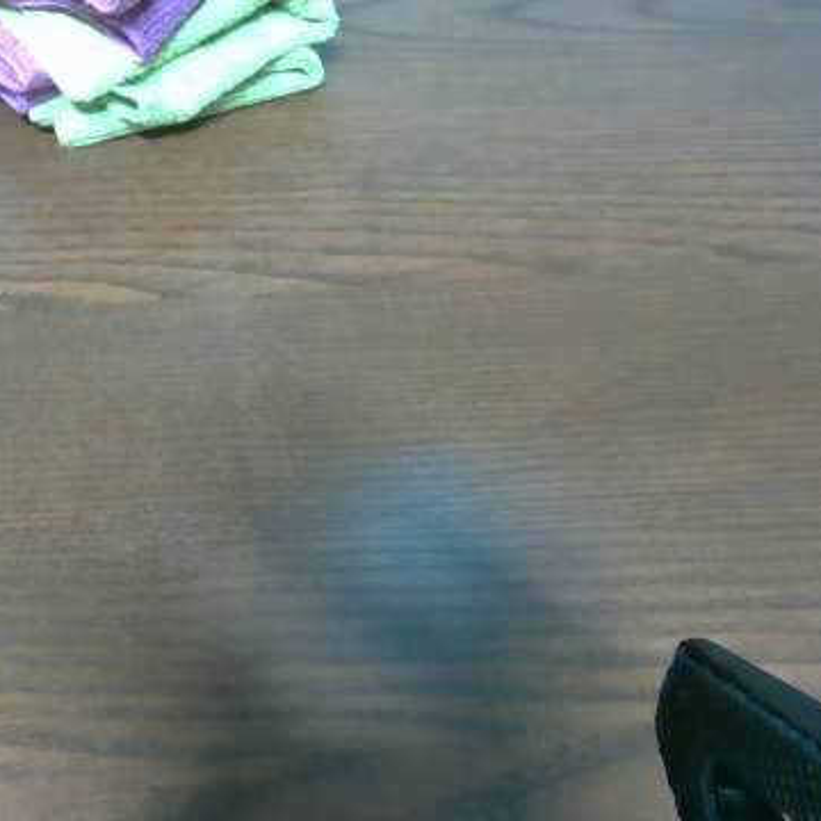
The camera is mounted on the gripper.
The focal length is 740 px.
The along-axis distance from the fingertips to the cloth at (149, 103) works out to 33cm.
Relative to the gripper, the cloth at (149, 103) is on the left.
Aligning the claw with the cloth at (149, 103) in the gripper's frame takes 8cm to the left and 5cm up.
